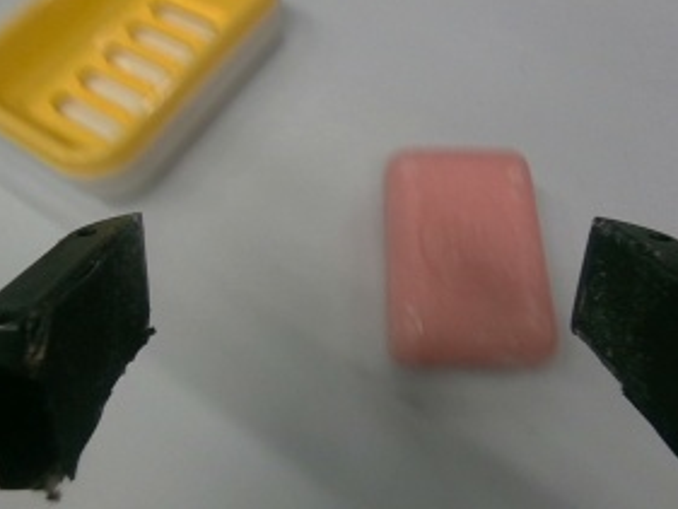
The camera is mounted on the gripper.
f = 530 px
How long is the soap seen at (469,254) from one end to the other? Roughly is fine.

Approximately 78 millimetres

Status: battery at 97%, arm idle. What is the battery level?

97%

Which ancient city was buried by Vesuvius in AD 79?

Pompeii

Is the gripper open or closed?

open

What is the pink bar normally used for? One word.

washing

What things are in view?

pink soap bar, yellow and white soap dish, black gripper fingers

